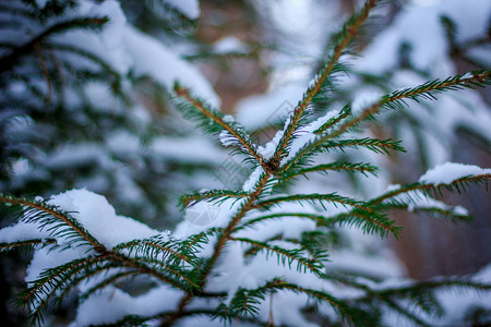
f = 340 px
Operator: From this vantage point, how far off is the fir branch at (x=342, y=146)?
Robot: 11.7 in
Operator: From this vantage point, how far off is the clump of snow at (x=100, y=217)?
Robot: 14.1 in
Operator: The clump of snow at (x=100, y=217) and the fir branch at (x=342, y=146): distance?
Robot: 9.9 in
